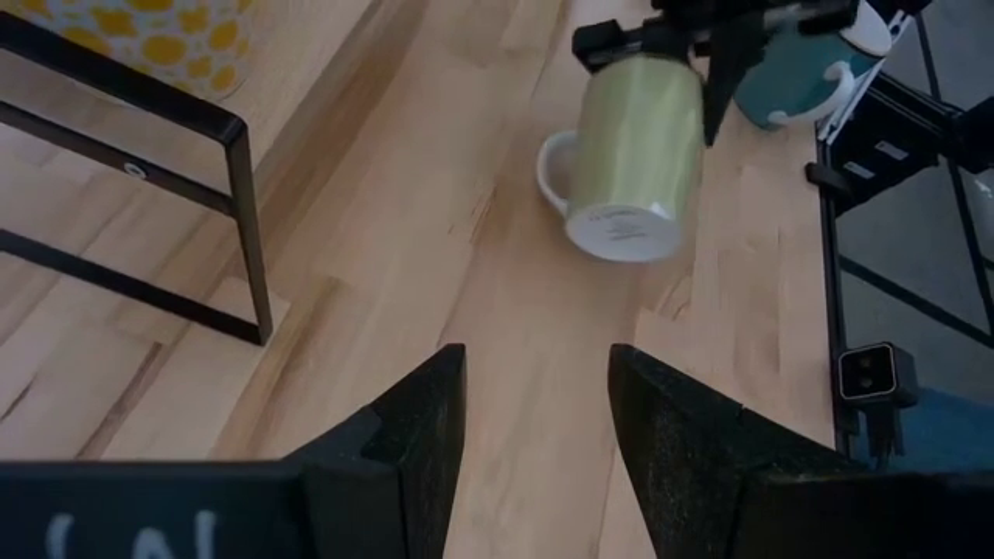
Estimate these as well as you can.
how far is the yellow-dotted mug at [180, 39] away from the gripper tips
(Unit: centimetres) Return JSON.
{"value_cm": 15.8}
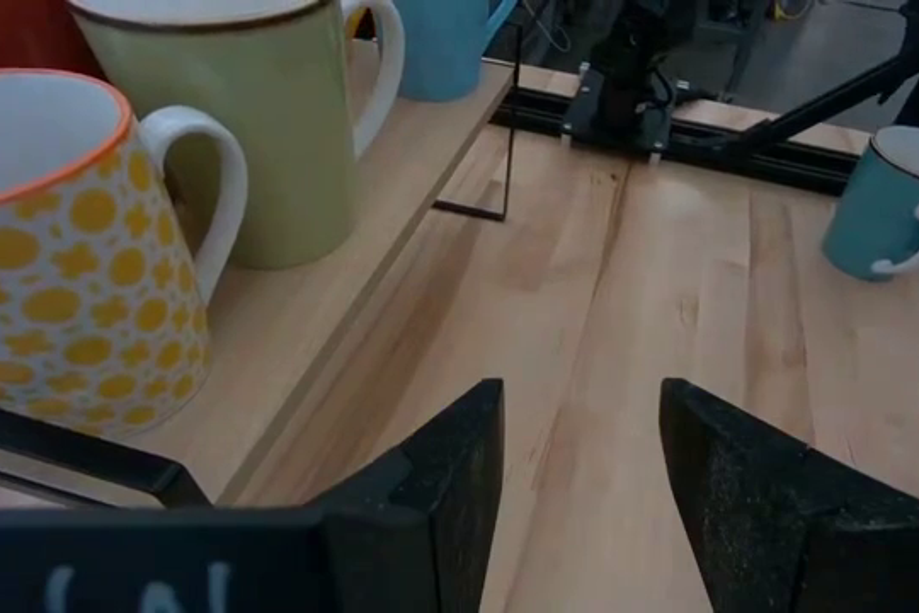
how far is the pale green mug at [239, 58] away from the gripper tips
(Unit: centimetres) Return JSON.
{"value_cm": 17.8}
